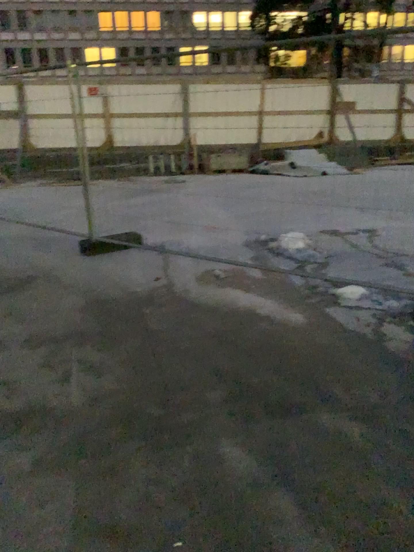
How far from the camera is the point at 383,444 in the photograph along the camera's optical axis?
6.93ft

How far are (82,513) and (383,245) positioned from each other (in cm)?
403

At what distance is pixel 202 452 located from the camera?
2094mm

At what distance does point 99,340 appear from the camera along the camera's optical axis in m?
3.12

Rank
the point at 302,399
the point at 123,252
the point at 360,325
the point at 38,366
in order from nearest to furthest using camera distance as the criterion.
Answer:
the point at 302,399 < the point at 38,366 < the point at 360,325 < the point at 123,252

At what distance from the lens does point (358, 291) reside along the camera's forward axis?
3.78 metres

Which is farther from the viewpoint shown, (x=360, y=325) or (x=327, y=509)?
(x=360, y=325)

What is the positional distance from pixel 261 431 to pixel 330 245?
304 centimetres

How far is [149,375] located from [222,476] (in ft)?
2.92

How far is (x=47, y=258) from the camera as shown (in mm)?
4797

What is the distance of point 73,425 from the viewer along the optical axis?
2.29 meters

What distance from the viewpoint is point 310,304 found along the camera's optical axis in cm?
363

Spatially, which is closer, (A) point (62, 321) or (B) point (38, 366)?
(B) point (38, 366)

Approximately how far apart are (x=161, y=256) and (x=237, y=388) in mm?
2458

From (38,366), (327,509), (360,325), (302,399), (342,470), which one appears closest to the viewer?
(327,509)

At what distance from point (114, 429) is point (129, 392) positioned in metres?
0.30

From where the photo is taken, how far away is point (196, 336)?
3156mm

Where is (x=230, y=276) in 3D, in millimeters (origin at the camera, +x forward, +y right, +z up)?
(4254, 230, -57)

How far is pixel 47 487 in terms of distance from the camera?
192 centimetres

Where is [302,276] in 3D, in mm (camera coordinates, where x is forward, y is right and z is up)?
(4113, 864, -55)

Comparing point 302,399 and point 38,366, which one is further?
point 38,366

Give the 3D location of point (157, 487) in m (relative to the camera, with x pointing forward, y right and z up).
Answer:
(1.91, -0.20, -0.91)

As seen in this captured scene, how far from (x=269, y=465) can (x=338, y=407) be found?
58 cm
